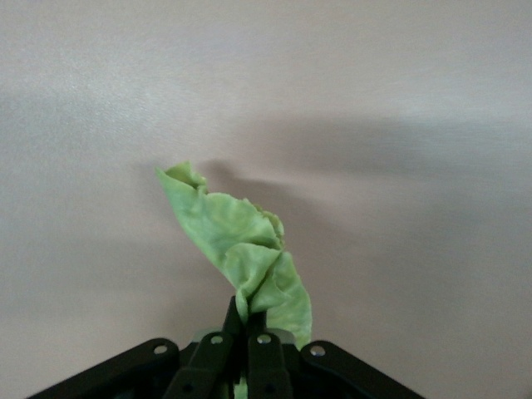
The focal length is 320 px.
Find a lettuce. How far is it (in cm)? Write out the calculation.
Pixel: (238, 236)
Edge pixels: (216, 266), (281, 224)
Size in the image = √((281 − 216)² + (266 − 224)²) = 77 px
Real size ≈ 3.6 cm
Distance = focal length × real size / size in the image = 320 × 3.6 / 77 = 15.0 cm
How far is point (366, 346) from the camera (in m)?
0.225
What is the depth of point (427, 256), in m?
0.208
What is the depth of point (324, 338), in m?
0.223
